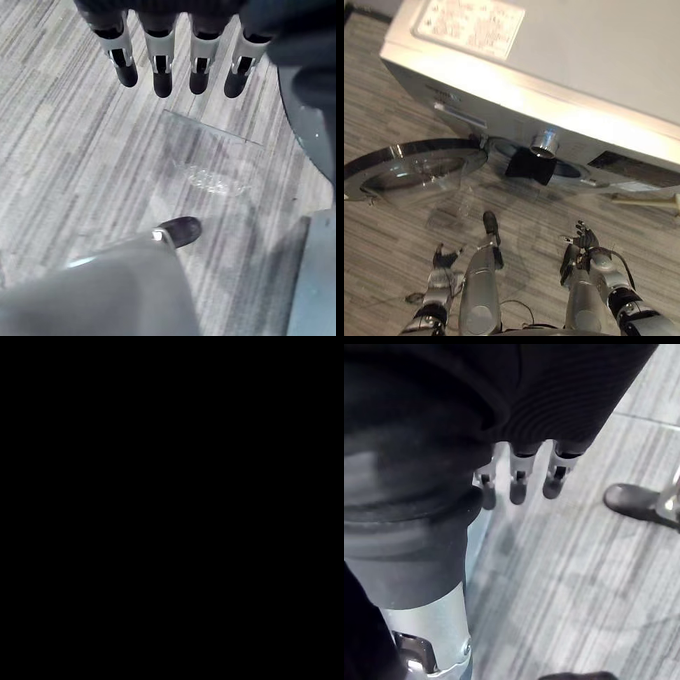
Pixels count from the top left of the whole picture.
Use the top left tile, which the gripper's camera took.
| farther item, pixel <295, 296> vs pixel <74, 53> | Pixel <74, 53>. |
| depth reading for the floor at <49, 140> | 57.9 cm. |
| depth of pixel <244, 218> | 54.2 cm. |
| estimated depth of pixel <89, 164> | 56.3 cm. |
| distance from camera to pixel <210, 209> | 54.4 cm. |
| pixel <127, 227> range from camera | 51.7 cm. |
